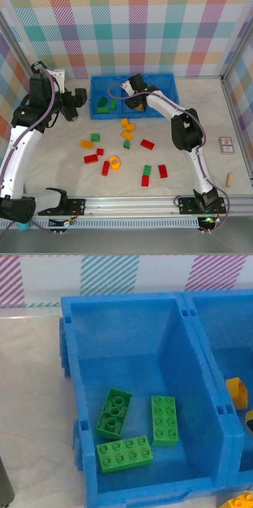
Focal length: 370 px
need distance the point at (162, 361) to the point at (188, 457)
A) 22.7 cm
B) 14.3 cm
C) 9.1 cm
B
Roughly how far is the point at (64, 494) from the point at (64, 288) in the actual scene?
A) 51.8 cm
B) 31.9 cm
B
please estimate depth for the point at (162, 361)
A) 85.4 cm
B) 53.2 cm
B
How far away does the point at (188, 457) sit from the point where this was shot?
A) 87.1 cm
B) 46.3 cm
B
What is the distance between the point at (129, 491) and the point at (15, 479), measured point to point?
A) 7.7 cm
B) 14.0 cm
B
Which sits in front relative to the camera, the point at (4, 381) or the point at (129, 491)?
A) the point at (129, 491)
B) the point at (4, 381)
A
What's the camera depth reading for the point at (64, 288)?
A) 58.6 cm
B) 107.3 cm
A
